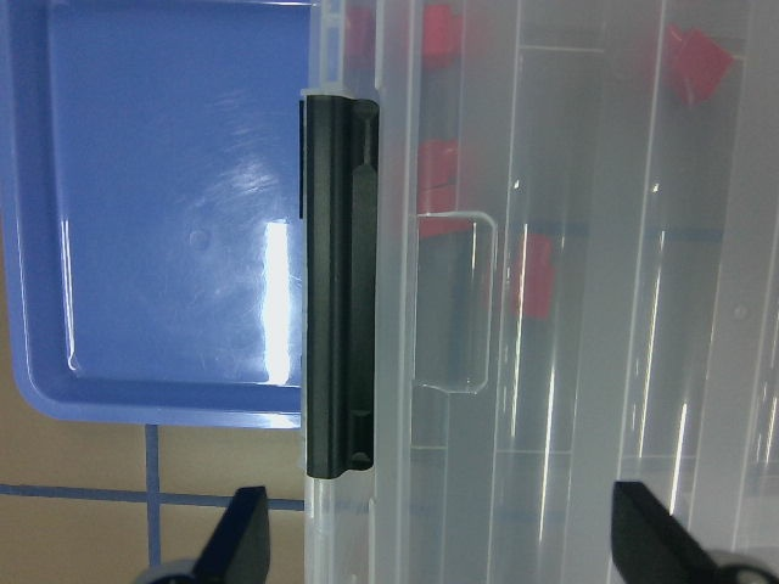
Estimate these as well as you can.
Ignoring sideways offset, the red block at (699,63) is ahead of the fingertips along the gripper's pointing direction by 24.7 centimetres.
The side offset from the fingertips to the red block at (699,63) works out to 19.4 centimetres right.
